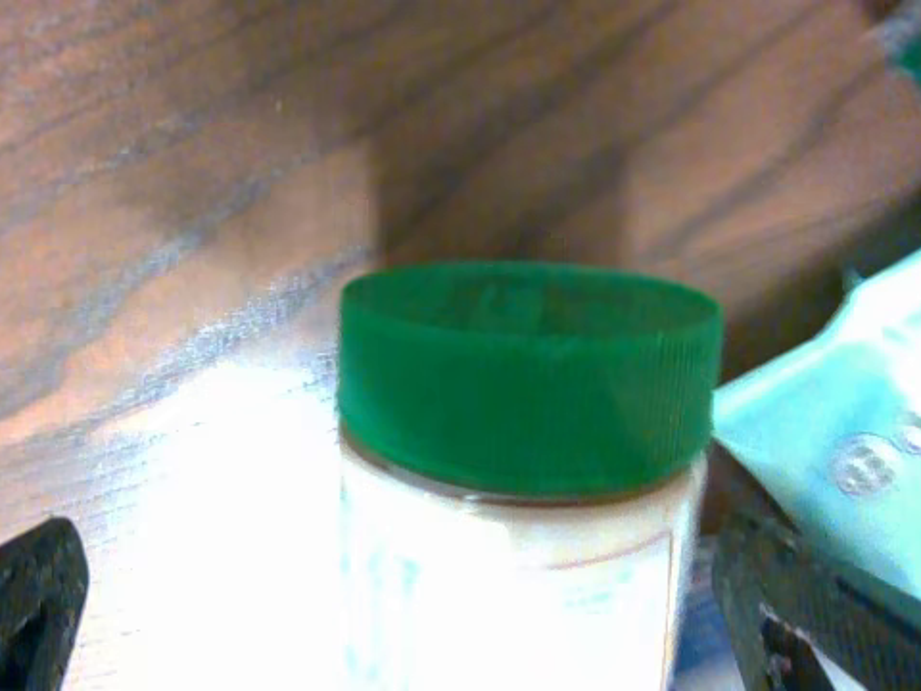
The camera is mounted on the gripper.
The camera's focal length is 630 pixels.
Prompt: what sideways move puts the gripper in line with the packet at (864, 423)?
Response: 4.2in to the right

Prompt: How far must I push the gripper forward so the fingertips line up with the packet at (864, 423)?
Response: 1.8in

